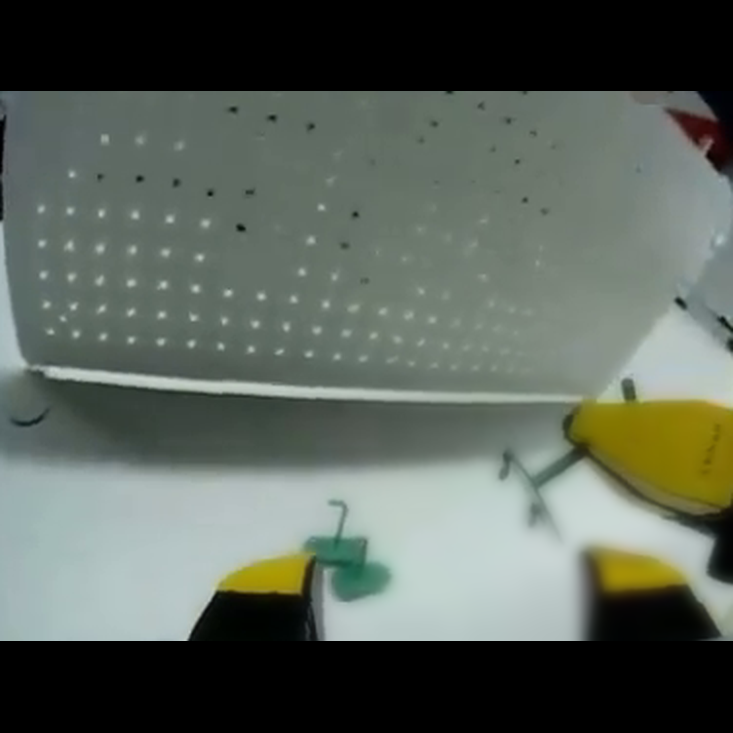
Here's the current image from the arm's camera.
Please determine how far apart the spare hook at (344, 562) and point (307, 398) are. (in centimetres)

~16.7 cm

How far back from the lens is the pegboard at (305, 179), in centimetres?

Approximately 25.3 cm.

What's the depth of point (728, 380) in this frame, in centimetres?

That's 99.8 cm.

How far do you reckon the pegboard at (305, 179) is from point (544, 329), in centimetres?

Best guess: 29.8 cm.

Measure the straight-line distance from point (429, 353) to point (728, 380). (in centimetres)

Roughly 128.5 cm.

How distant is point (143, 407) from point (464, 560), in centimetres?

Around 29.5 cm.

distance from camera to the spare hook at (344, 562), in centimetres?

Somewhere near 26.9 cm.

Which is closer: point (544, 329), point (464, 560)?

The nearer one is point (464, 560).

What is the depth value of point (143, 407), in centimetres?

31.8 cm.

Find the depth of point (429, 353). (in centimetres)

About 39.8 cm from the camera.

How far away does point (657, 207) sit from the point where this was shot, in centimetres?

Roughly 32.9 cm.

